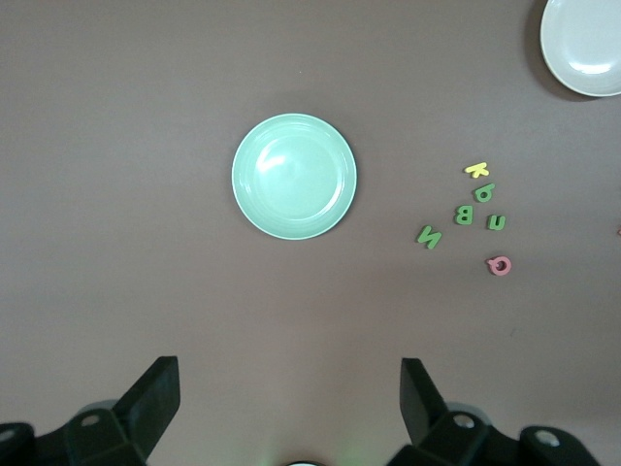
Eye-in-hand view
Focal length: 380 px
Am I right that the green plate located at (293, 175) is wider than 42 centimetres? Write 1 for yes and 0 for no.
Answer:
0
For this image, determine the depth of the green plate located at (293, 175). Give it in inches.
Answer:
Roughly 24.4 inches from the viewpoint.
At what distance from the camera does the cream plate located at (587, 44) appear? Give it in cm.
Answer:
I'd estimate 56.9 centimetres.
